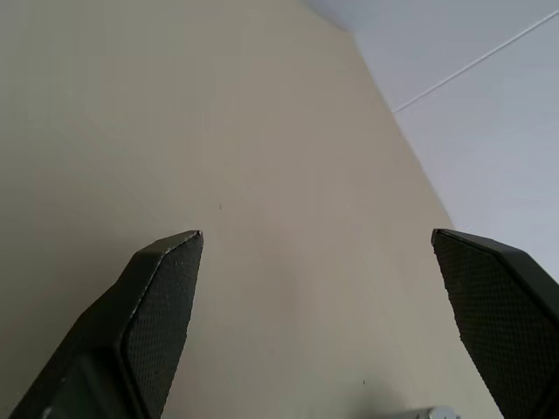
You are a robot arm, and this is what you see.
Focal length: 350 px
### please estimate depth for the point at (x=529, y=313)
6.2 centimetres

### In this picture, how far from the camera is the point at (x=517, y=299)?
6.5 centimetres

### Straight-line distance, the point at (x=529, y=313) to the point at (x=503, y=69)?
67.8 centimetres

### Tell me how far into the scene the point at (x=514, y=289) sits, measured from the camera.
6.6 centimetres

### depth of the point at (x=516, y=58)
57.6 centimetres

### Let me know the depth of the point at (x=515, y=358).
6.7 centimetres

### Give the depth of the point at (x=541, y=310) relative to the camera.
6.0 centimetres

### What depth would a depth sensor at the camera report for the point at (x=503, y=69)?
58.6 centimetres

